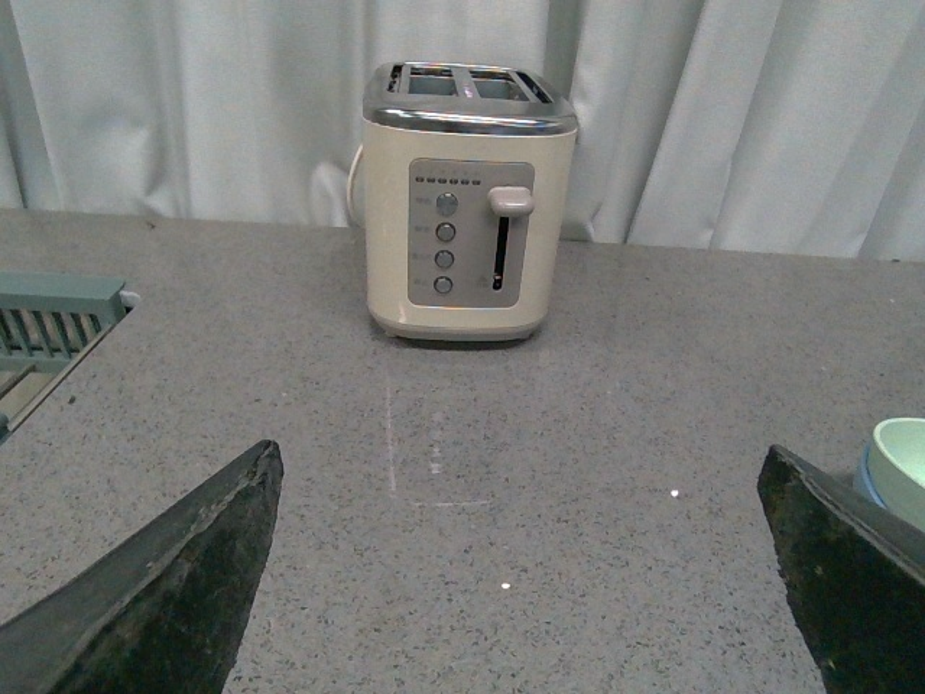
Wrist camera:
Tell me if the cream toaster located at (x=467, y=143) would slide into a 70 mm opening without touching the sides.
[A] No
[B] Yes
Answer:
[A]
